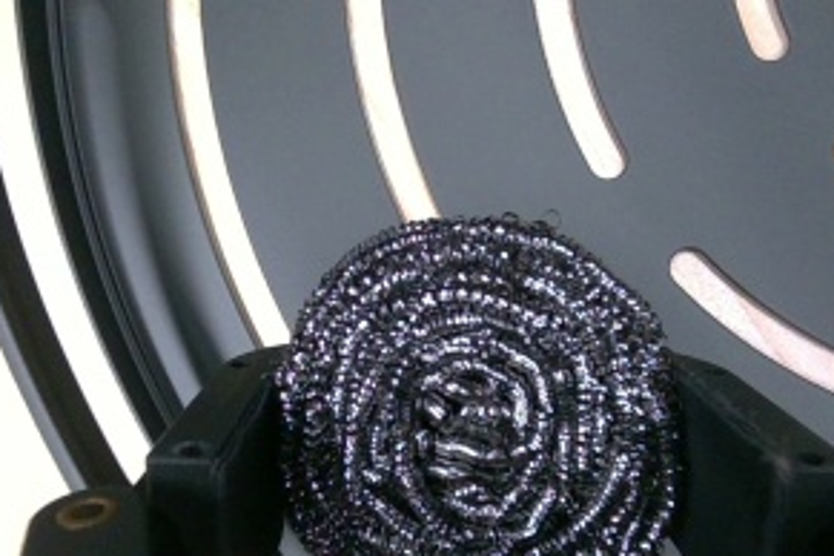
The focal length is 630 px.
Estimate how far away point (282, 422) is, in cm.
7.9
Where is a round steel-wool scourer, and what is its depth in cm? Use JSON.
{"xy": [477, 376], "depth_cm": 7.1}
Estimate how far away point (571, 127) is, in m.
0.132
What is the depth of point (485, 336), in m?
0.072
